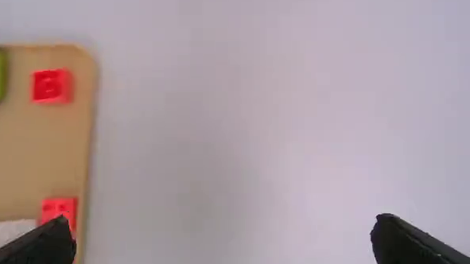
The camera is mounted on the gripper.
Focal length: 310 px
Prompt: The red block at pixel <52, 85> right of the gripper?
Response: No

Prompt: How far forward along the approach axis does the red block at pixel <52, 85> sit relative to the gripper's fingertips? No need to be exact.
Response: 22 cm

